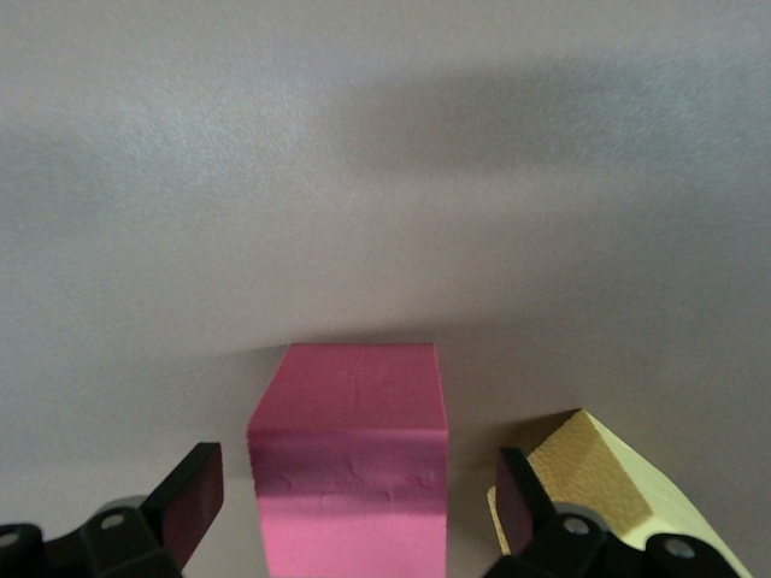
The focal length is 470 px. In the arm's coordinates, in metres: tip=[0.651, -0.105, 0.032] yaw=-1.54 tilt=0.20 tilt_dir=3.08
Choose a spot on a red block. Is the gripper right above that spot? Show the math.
Red block: pixel (352, 463)
Going straight down, the gripper lands at: (360, 470)
Error right in the image ≈ 0.001 m
Error up in the image ≈ 0.020 m
Image right, in the arm's axes = (cos(yaw), sin(yaw)) = (cos(-1.54), sin(-1.54)) = (0.031, -1.000)
Image up, in the arm's axes = (-sin(yaw), cos(yaw)) = (1.000, 0.031)
Move = error right × image right + error up × image up = 0.001 × (0.031, -1.000) + 0.020 × (1.000, 0.031) = (0.020, 0.000) m
New position = tip + move = (0.651, -0.105) + (0.020, 0.000) = (0.671, -0.105) m
Length of the move = √(0.020² + 0.000²) = 0.02000 m
Lined up (within 0.02 m)? 0.02000 ≥ 0.02, so no
